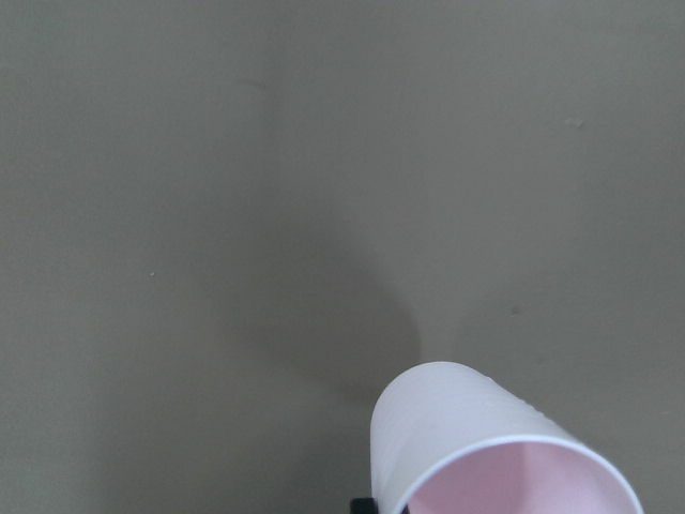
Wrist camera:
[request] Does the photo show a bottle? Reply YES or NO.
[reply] NO
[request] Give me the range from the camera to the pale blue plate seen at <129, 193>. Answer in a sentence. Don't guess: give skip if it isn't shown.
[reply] skip
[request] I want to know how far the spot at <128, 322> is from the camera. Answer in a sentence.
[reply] The spot at <128, 322> sits about 265 mm away.
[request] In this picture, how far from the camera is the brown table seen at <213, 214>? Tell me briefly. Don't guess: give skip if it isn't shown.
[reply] Estimated at 267 mm.
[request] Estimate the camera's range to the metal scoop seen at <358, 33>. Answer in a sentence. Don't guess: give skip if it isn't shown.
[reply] skip
